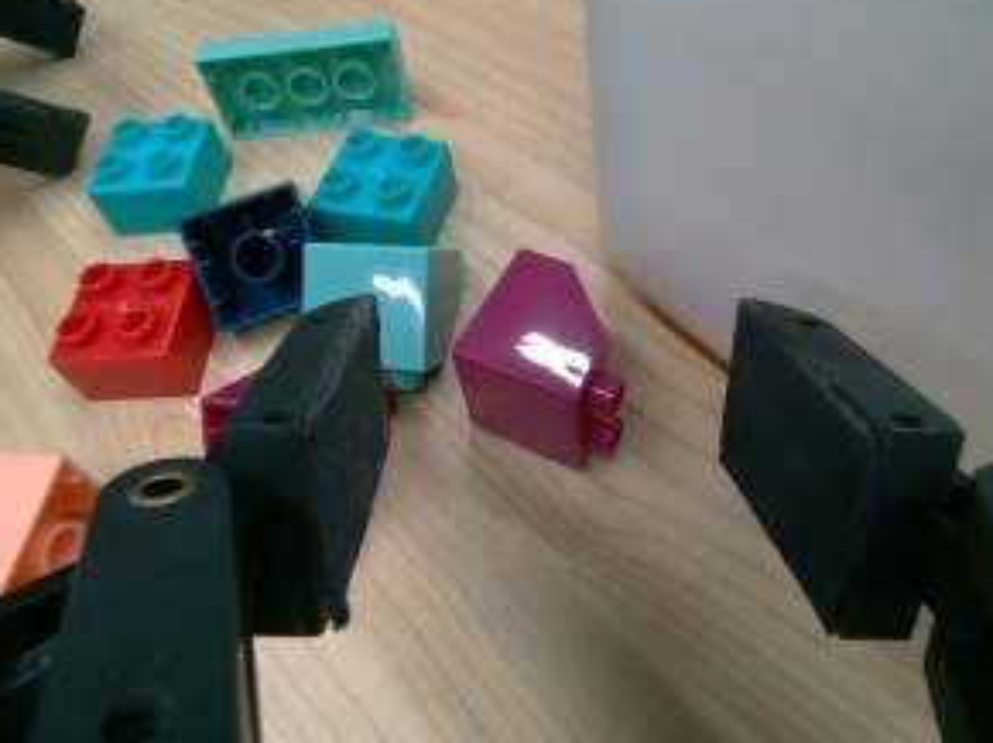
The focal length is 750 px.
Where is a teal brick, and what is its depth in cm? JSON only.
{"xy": [155, 172], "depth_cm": 21.7}
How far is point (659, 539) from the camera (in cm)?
15.7
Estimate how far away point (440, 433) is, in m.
0.18
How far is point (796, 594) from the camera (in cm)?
14.7
